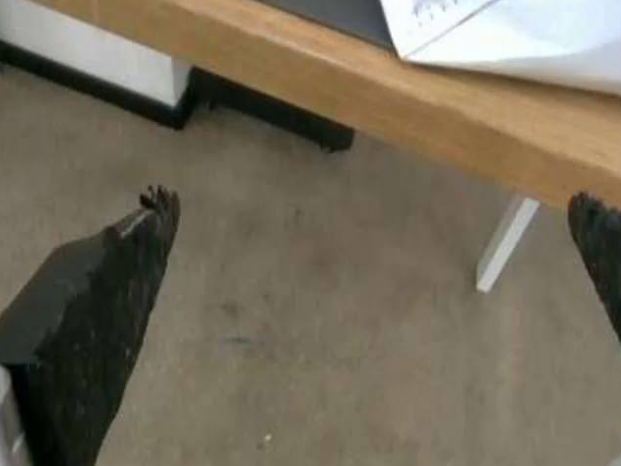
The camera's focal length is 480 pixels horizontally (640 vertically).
So how far away from us is the point at x=568, y=112 in this picture, in cm? Tell me briefly.
Somewhere near 19.5cm.
The point at x=509, y=243 is how far from the point at x=167, y=154, in cm? Tell me briefly.
~82.0cm
How far away does the point at x=10, y=25 sit from the point where this was shot, in cm? Answer in a sentence.
It's 120.7cm away.
For the point at x=83, y=11 and the point at x=167, y=154, whose distance to the camera is larger? Tell me briefly.
The point at x=167, y=154.
Okay, how far behind the point at x=116, y=304 does the point at x=230, y=141 sit, in cm? Tell me briefly.
About 115.2cm further away.
How far from the camera would you say the point at x=509, y=243 is, in cm? Tell me briefly.
Maybe 102.6cm.
Determine the distance from the point at x=116, y=304 to the point at x=230, y=141. Use cm. Tell me briefly.
Straight line: 117.9cm.
